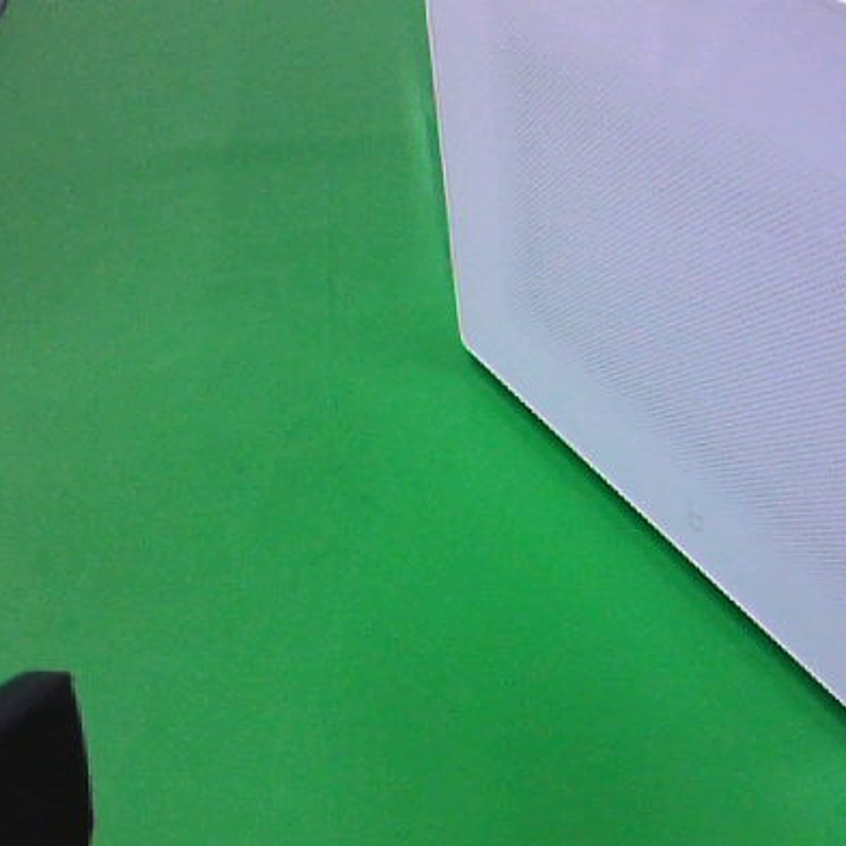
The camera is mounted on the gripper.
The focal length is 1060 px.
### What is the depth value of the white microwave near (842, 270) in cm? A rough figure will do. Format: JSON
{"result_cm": 27}

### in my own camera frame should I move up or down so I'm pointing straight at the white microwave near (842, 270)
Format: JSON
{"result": "up"}

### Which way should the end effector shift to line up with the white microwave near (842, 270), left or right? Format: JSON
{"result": "right"}

